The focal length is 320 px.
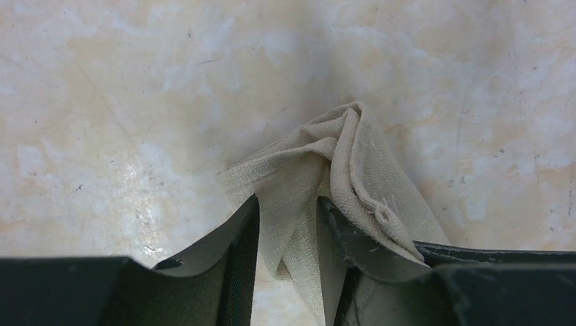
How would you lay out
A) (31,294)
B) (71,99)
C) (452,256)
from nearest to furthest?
(31,294) → (452,256) → (71,99)

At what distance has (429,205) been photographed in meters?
0.18

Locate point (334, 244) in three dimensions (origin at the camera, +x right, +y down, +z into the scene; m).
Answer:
(0.013, 0.023, 0.091)

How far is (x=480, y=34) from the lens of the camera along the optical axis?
17.3cm

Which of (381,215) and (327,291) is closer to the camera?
(327,291)

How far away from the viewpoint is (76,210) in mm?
172

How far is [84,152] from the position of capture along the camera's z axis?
0.553 feet

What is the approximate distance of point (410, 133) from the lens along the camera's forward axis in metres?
0.18

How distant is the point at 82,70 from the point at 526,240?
272mm

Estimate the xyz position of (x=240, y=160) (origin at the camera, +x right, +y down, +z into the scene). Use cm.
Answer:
(-2.6, -0.1, 17.4)

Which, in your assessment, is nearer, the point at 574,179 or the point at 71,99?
the point at 71,99

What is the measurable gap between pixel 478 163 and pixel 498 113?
3.0 cm

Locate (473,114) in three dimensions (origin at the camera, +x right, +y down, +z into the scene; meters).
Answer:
(0.106, -0.028, 0.178)

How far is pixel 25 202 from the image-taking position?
17.0 centimetres

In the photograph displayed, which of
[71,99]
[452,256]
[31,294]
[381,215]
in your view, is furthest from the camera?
[71,99]

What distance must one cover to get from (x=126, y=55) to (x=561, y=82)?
242 mm

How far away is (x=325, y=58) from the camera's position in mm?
170

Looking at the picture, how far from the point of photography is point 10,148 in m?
0.17

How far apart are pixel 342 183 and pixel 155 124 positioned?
0.339 feet

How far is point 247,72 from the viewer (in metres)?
0.17

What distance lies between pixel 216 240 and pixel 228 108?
0.09 metres

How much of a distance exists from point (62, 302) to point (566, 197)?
24.8cm

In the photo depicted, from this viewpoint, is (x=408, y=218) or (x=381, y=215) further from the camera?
(x=408, y=218)
